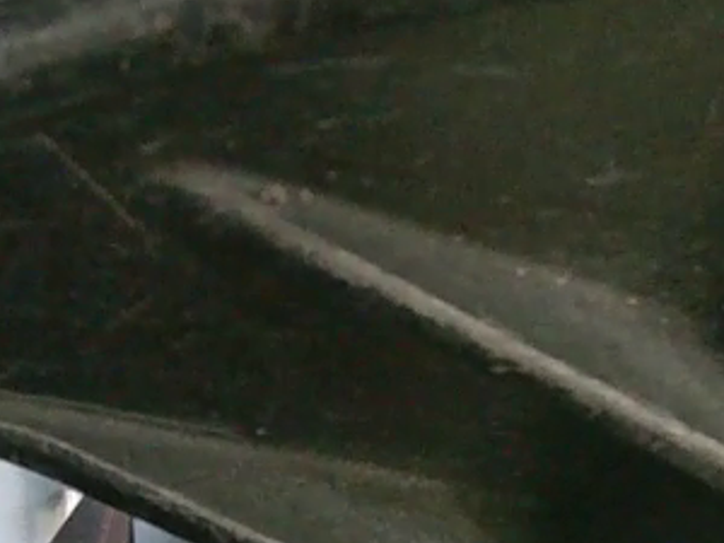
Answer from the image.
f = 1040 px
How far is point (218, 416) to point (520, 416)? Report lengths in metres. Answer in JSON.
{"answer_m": 0.021}

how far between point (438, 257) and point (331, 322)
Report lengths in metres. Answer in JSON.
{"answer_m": 0.008}

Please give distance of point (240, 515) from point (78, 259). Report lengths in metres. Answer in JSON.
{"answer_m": 0.024}

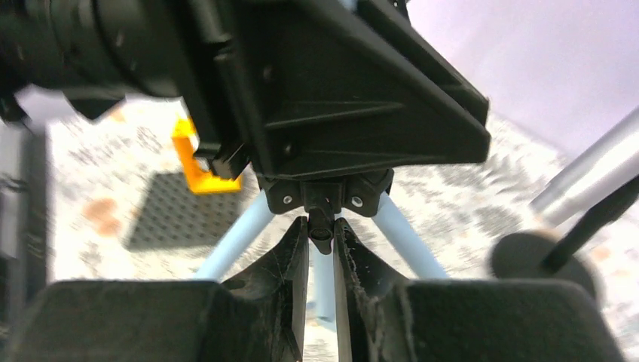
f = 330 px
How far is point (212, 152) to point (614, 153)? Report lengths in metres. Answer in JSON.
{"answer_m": 0.256}

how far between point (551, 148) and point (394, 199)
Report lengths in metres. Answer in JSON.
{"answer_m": 0.303}

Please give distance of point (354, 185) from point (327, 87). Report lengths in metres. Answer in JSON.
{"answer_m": 0.048}

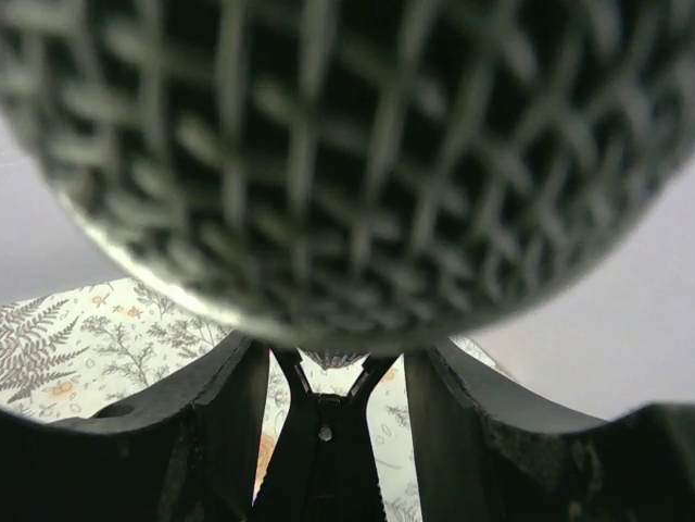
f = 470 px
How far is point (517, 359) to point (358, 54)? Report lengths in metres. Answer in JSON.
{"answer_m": 0.431}

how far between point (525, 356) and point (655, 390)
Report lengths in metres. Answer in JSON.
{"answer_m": 0.110}

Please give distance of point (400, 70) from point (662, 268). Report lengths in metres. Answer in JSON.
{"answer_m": 0.326}

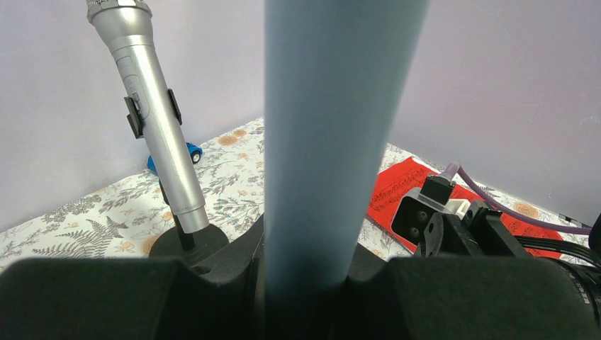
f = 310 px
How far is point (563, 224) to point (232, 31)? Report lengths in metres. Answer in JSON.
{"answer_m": 0.697}

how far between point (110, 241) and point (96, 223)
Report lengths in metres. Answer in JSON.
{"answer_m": 0.050}

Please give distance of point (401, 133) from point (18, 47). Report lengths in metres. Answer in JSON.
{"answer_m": 0.692}

